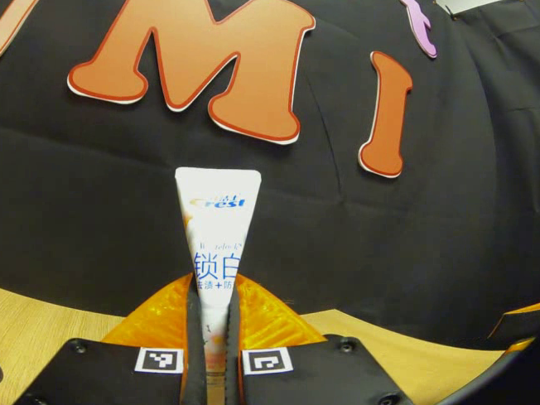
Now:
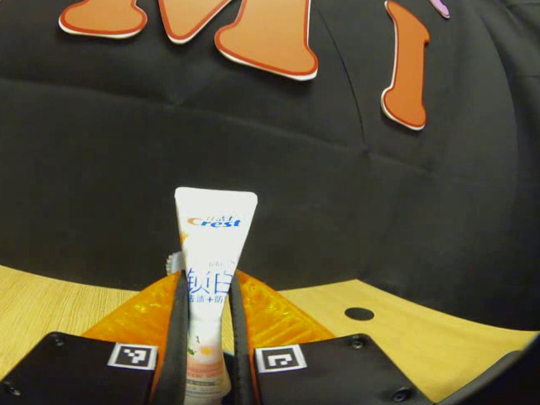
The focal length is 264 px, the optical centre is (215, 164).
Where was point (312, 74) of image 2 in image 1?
[294, 138]
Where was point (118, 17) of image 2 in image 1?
[122, 82]
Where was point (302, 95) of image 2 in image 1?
[284, 157]
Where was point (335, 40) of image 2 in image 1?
[317, 100]
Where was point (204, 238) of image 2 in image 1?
moved
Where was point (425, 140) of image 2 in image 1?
[400, 186]
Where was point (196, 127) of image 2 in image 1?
hidden
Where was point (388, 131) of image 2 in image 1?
[364, 182]
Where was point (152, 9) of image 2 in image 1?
[153, 74]
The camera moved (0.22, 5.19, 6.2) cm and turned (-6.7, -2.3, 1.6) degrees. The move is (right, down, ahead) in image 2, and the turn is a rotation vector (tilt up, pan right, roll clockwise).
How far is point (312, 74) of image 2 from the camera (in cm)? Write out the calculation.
Same point in image 1: (294, 138)
Lens distortion: too large to triangulate
Estimated depth ≈ 40.3 cm
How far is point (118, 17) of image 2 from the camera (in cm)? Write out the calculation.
Same point in image 1: (122, 82)
Lens distortion: too large to triangulate
Estimated depth ≈ 31.0 cm
